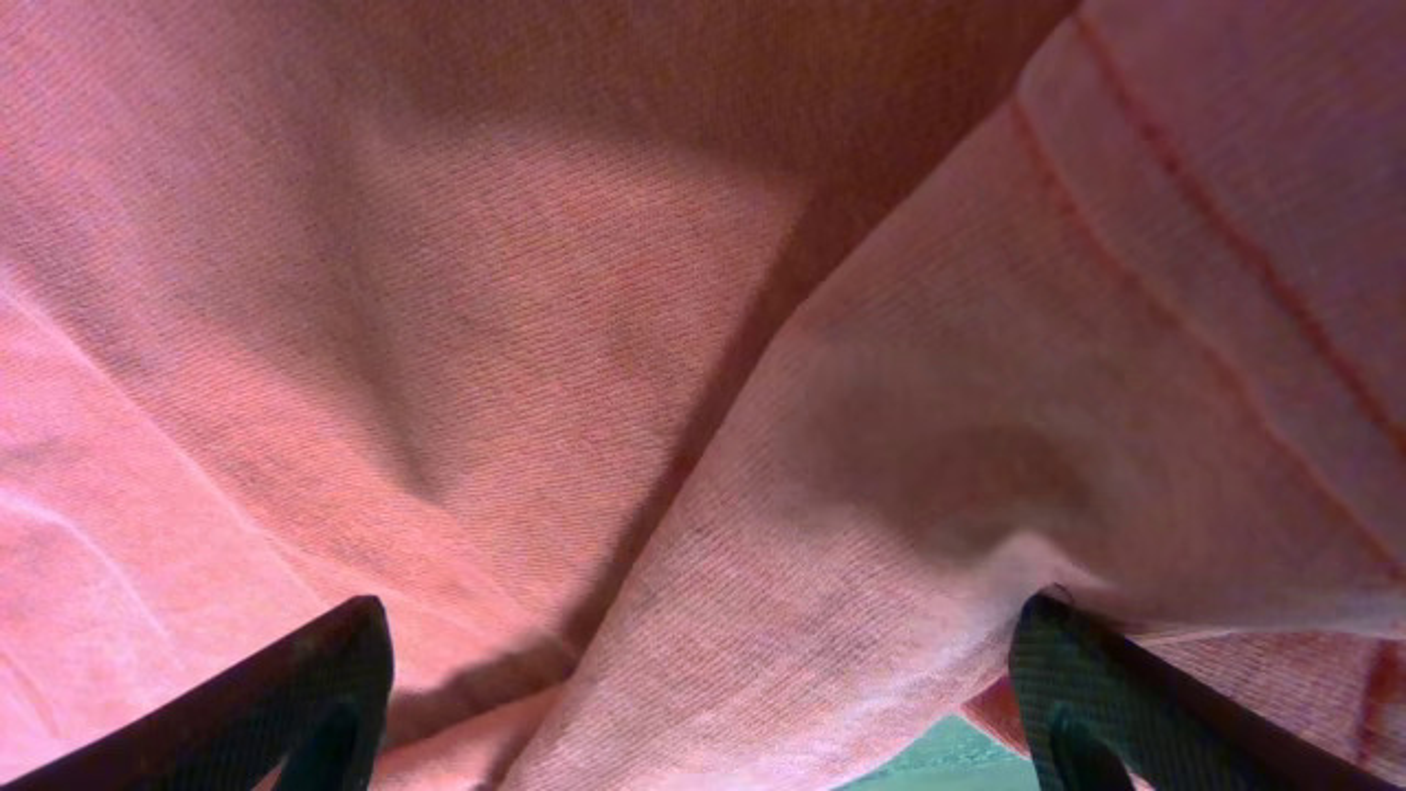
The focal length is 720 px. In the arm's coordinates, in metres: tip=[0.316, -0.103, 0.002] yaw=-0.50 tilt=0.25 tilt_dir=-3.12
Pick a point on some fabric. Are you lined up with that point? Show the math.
Fabric: at (690, 337)
Where the gripper would land: (702, 626)
Error right in the image ~ -0.004 m
Error up in the image ~ 0.040 m
Image right, in the arm's axes = (cos(yaw), sin(yaw)) = (cos(-0.50), sin(-0.50)) = (0.878, -0.479)
Image up, in the arm's axes = (-sin(yaw), cos(yaw)) = (0.479, 0.878)
Move = error right * image right + error up * image up = -0.004 * (0.878, -0.479) + 0.040 * (0.479, 0.878) = (0.016, 0.037) m
New position = tip + move = (0.316, -0.103) + (0.016, 0.037) = (0.332, -0.066) m
Distance to move = sqrt(0.016**2 + 0.037**2) = 0.040 m
Lined up (within 0.02 m)? 0.040 >= 0.02, so no
